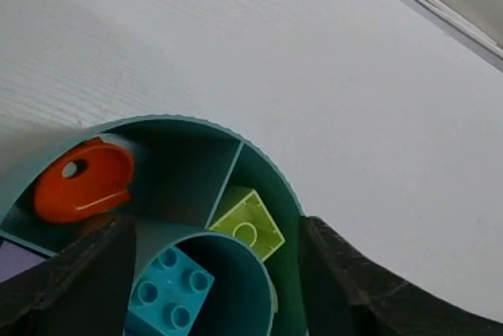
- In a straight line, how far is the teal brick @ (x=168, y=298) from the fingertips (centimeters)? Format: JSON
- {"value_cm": 6.0}
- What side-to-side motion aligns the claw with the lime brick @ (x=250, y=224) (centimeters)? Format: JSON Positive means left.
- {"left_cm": -1.4}
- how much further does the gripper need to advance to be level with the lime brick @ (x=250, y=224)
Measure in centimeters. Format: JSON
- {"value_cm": 5.1}
